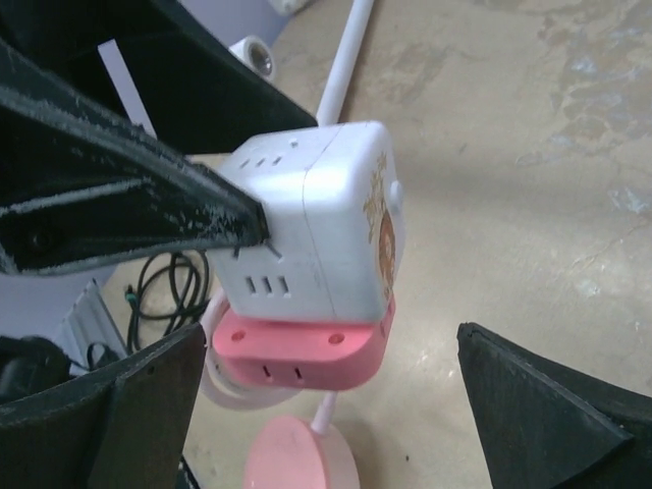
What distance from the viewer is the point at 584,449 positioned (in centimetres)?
7.1

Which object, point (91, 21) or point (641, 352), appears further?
point (641, 352)

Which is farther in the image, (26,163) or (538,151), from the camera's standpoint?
(538,151)

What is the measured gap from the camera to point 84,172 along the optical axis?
0.128 metres

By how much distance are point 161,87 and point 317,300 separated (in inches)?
4.39

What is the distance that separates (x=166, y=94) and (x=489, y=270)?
0.234 m

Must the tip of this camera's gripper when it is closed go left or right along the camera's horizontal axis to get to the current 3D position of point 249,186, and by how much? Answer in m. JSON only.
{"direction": "left", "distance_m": 0.025}

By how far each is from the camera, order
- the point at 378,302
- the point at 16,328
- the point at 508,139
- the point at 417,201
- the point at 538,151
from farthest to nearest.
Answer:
the point at 16,328
the point at 417,201
the point at 508,139
the point at 538,151
the point at 378,302

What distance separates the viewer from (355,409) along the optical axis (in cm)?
32.3

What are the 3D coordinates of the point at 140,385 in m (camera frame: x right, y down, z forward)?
(-0.041, 0.031, 0.097)

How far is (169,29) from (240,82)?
32 mm

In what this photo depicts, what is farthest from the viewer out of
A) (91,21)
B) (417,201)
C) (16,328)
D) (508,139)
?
(16,328)

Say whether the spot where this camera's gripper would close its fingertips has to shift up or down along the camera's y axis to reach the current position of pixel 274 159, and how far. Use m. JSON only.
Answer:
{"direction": "up", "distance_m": 0.056}

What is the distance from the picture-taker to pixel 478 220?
0.334 m

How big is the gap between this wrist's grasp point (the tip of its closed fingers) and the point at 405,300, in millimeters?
202

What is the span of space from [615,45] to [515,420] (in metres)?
0.349

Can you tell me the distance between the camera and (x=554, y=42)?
1.207ft

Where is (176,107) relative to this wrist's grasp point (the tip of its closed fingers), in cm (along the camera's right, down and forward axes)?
(-6.4, -8.6, 3.9)

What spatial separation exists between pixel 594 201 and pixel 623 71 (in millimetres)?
110

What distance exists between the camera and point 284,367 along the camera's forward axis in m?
0.149

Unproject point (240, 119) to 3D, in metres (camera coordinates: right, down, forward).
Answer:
(-0.035, -0.051, 0.182)

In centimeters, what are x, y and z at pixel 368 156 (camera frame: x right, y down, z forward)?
(1.3, -2.7, 13.8)

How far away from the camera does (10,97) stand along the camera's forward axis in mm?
110

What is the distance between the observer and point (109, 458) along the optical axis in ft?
0.276

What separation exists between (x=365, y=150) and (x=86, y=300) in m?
0.706

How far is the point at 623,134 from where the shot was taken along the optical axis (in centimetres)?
29.2

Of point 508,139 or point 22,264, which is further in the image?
point 508,139
